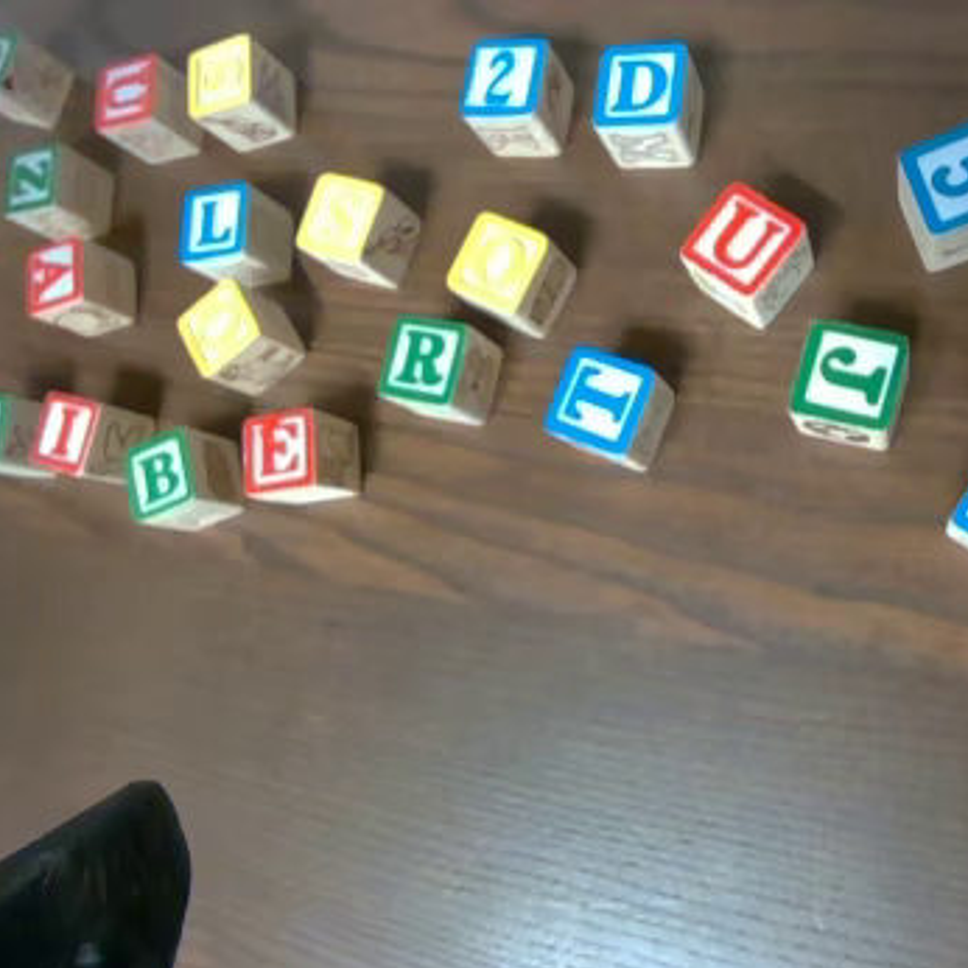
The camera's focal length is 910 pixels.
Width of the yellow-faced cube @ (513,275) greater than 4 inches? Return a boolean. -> false
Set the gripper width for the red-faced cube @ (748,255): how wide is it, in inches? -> I'd estimate 1.5 inches.
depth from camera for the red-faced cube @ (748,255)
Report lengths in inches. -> Somewhere near 11.2 inches.
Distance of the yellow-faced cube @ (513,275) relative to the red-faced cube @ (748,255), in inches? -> The distance is about 3.2 inches.
